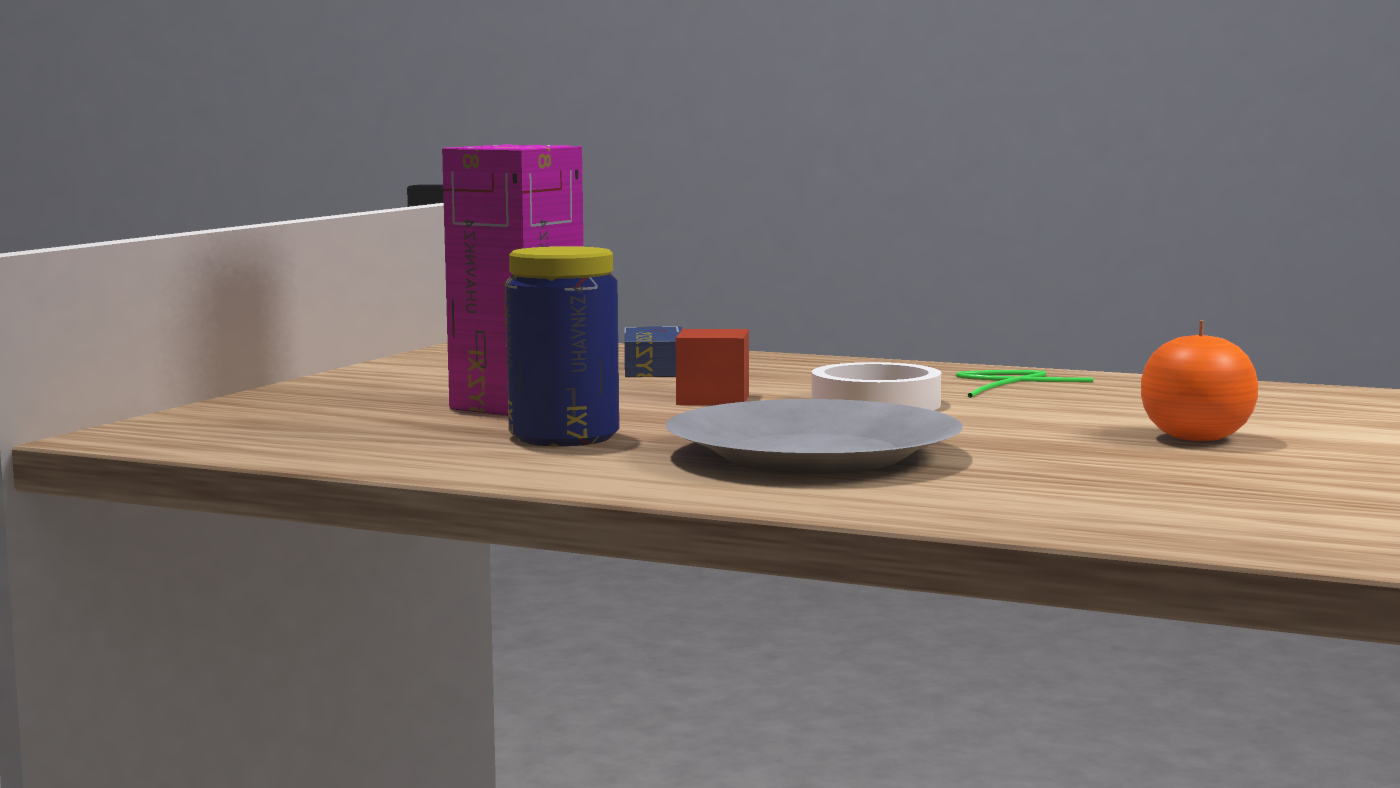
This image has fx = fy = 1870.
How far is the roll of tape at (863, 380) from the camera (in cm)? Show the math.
Real size ≈ 9.1 cm
Endpoints: (812, 376), (940, 388)
Apparent size = √((940 - 812)² + (388 - 376)²) = 129 px
Distance = focal length × real size / apparent size = 1870 × 9.1 / 129 = 131.9 cm
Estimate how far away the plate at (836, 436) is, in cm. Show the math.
Real size ≈ 16.9 cm
Endpoints: (679, 436), (952, 436)
Apparent size = 952 - 679 = 273 px
Distance = focal length × real size / apparent size = 1870 × 16.9 / 273 = 115.8 cm
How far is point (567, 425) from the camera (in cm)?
120.8
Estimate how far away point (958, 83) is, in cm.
440.5
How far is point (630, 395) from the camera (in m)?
1.411
